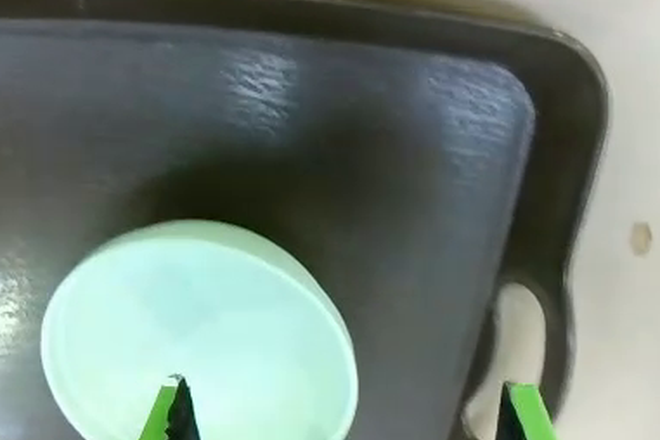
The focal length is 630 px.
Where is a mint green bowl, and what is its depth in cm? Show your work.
Position in the image: (200, 352)
Edge pixels: (53, 296), (353, 412)
Span in the image = √((353 − 53)² + (412 − 296)²) = 322 px
True span ≈ 11.2 cm
Distance from the camera = focal length × true span ÷ span in the image = 630 × 11.2 ÷ 322 = 21.9 cm
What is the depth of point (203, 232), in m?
0.194
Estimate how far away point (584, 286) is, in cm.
26.1
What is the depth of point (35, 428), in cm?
30.6
